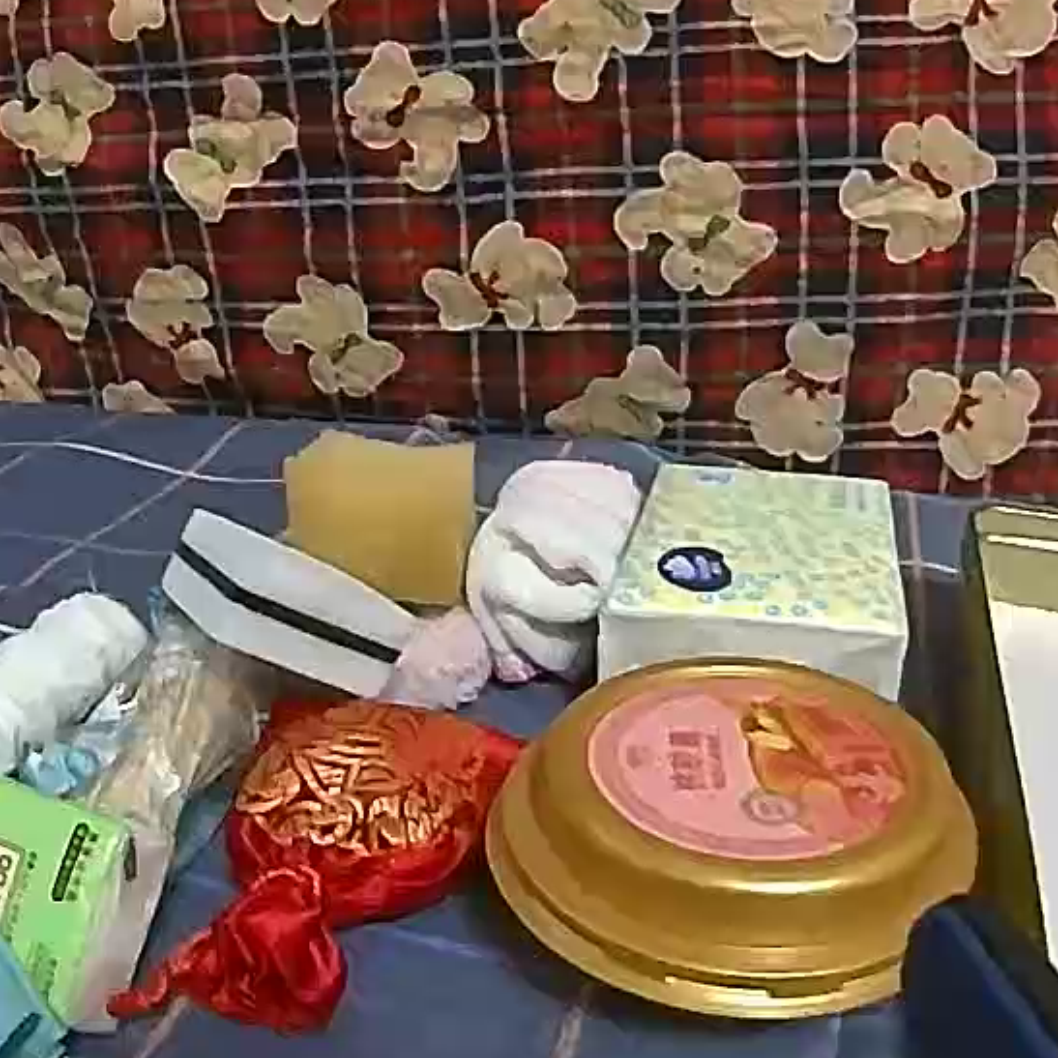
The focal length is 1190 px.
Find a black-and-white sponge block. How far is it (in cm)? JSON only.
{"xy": [289, 606], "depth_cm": 32.5}
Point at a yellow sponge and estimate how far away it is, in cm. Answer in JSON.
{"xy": [376, 513], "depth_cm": 37.6}
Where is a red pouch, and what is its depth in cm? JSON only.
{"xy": [362, 792], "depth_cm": 29.8}
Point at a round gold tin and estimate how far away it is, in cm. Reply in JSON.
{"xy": [735, 822], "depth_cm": 24.9}
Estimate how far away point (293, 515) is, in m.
0.383
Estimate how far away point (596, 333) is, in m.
0.588
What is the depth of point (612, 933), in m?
0.239
